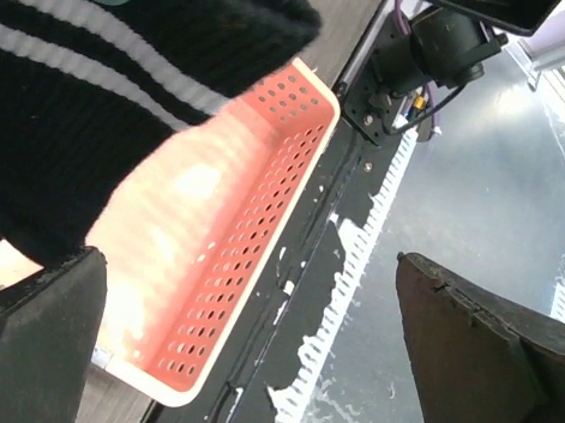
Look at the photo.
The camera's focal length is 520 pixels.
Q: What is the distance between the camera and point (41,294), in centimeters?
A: about 10.3 centimeters
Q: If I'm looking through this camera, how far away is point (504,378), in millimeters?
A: about 87 millimeters
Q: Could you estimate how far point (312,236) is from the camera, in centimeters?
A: about 53.1 centimeters
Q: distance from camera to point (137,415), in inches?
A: about 15.8 inches
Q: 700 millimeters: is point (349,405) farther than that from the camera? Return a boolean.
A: false
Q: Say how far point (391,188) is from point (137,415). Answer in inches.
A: about 14.6 inches
